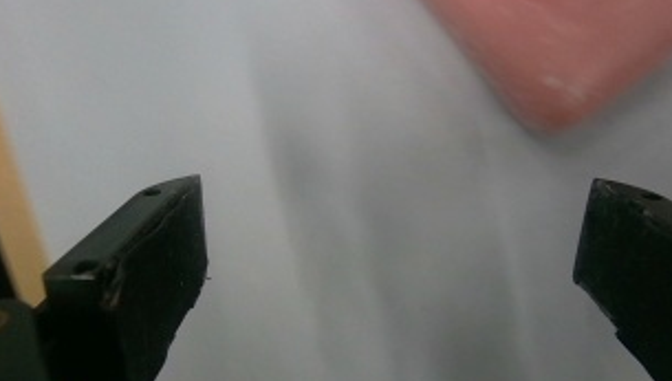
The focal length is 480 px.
What depth would a depth sensor at the camera report for point column 62, row 62? No need to be exact. Answer in a sentence. Along the camera's viewing axis, point column 62, row 62 is 14 cm out.
depth of point column 591, row 56
No need to be exact. Answer in a sentence. The camera is separated from point column 591, row 56 by 10 cm.
I'd like the distance from the camera to point column 333, row 327. No need to be exact. Answer in a sentence. Measured from the camera, point column 333, row 327 is 15 cm away.
So how far away from us is point column 177, row 62 in this picture? No need to be exact. Answer in a sentence. By my estimate, point column 177, row 62 is 14 cm from the camera.
distance from camera to point column 186, row 260? No need to be exact. Answer in a sentence. In this image, the depth of point column 186, row 260 is roughly 8 cm.
Between point column 333, row 327 and point column 186, row 260, how far is it? No need to be exact. Answer in a sentence. The segment joining point column 186, row 260 and point column 333, row 327 has a length of 8 cm.
